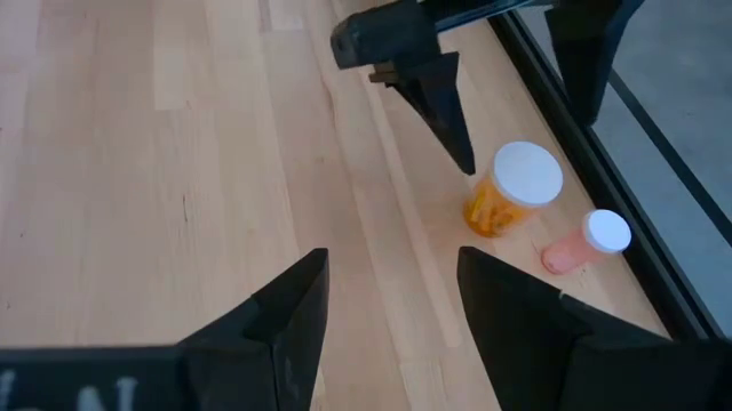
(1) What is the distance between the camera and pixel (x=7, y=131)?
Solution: 283 mm, roughly.
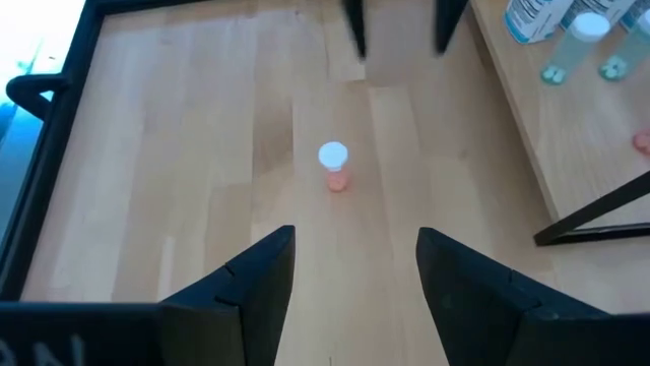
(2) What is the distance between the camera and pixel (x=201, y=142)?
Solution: 390 mm, roughly.
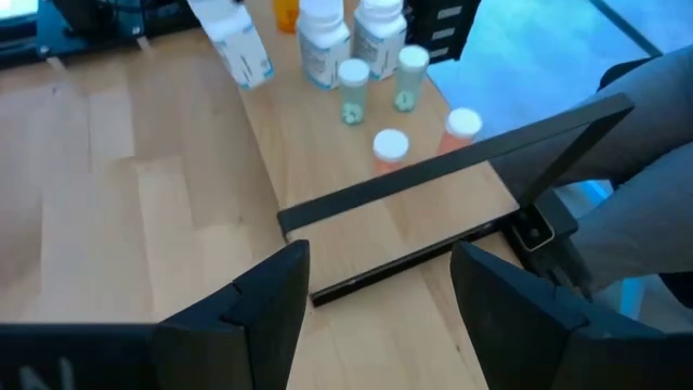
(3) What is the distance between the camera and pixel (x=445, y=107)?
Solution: 358 mm, roughly.
